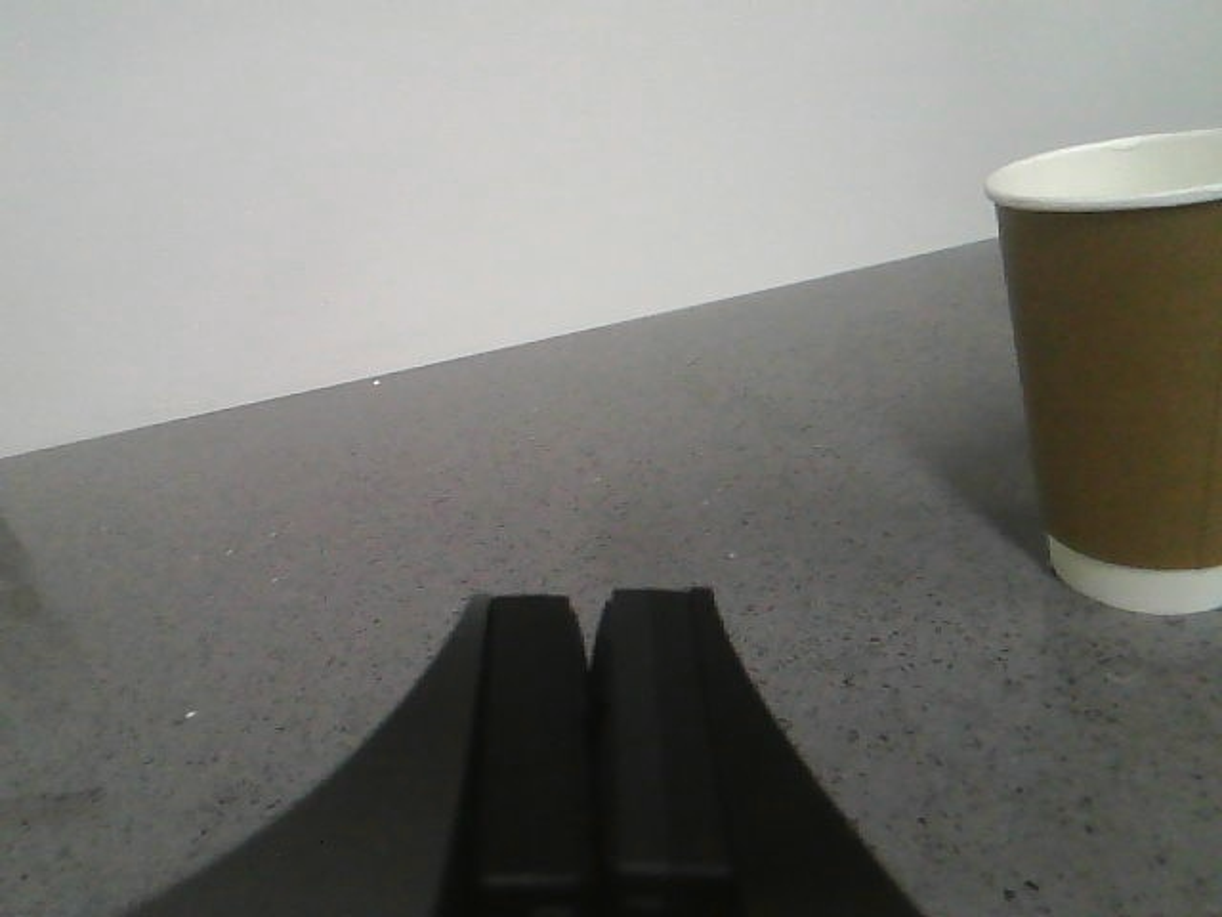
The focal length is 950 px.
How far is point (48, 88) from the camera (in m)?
0.632
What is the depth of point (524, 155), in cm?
67.6
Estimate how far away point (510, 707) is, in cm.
9.2
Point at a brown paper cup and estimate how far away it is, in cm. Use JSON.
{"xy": [1110, 224], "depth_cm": 24.5}
